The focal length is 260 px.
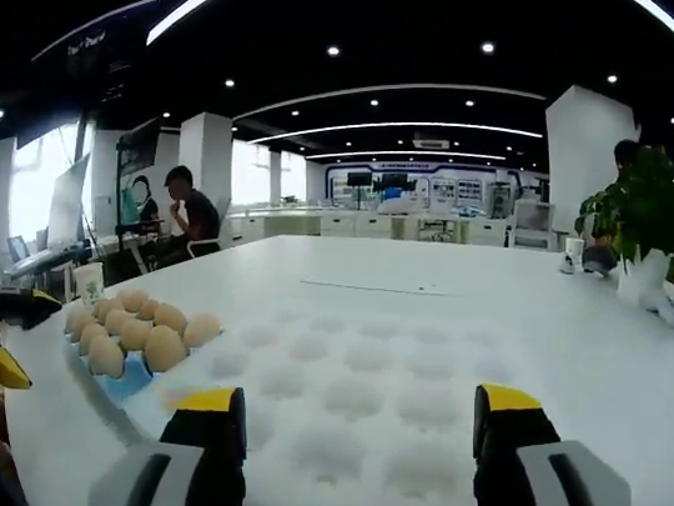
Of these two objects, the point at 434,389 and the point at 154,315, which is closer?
the point at 434,389

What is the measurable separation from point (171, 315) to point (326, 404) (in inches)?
7.49

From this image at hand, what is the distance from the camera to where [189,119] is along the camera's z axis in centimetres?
370.1

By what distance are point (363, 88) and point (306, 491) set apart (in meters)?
4.39

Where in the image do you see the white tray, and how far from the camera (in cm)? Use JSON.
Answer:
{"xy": [367, 396], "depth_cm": 16.1}

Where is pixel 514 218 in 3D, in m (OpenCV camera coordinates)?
(1.894, -0.405, 2.350)

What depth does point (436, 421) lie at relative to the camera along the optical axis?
0.13 m

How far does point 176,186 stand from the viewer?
66.56 inches

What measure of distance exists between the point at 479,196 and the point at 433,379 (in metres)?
6.15

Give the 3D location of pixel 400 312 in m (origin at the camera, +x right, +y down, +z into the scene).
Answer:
(0.088, 0.084, 0.357)

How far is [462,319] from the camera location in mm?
323

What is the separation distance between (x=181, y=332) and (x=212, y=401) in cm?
18.6

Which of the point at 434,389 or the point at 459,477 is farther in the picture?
the point at 434,389

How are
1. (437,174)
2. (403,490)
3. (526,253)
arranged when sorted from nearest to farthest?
(403,490) → (526,253) → (437,174)

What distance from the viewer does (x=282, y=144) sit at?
5768 mm

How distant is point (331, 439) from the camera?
0.12 metres

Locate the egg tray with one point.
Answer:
(124, 376)

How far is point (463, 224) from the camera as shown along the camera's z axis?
2.60 m

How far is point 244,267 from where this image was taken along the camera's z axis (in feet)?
2.07
